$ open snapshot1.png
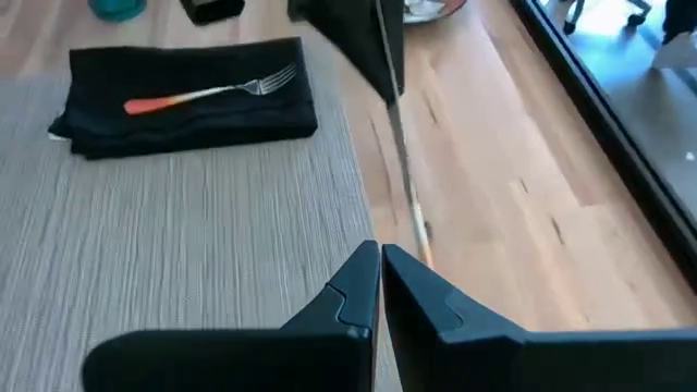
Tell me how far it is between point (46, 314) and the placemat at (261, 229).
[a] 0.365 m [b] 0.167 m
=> b
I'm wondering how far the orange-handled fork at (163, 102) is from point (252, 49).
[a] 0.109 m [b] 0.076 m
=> a
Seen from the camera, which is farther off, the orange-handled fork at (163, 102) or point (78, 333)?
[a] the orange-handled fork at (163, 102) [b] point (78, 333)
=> a
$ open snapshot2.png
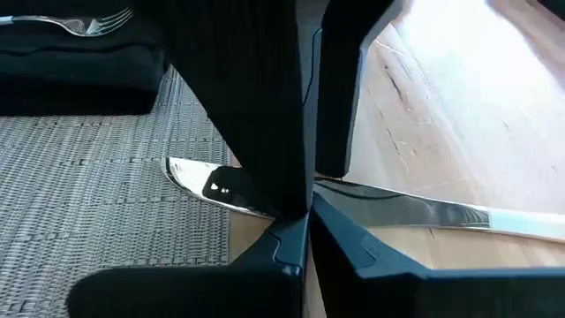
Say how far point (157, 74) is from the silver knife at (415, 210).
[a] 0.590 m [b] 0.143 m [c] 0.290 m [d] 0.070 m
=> b
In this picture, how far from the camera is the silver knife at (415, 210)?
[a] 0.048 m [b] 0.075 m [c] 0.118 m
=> c
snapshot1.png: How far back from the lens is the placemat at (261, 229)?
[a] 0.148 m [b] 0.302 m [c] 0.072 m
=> b
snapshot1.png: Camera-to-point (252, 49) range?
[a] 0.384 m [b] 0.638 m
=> a
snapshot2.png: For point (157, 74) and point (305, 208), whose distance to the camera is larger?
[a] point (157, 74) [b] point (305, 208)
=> a
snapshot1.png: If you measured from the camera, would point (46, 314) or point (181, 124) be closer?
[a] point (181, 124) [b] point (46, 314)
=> b
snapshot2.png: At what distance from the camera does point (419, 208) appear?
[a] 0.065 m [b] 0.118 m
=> b
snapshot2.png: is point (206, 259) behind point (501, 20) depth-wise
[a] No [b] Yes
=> a
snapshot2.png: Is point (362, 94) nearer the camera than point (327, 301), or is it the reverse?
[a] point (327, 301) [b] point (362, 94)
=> a
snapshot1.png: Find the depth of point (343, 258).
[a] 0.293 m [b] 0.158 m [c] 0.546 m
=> a
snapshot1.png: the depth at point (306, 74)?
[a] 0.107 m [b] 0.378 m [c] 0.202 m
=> b
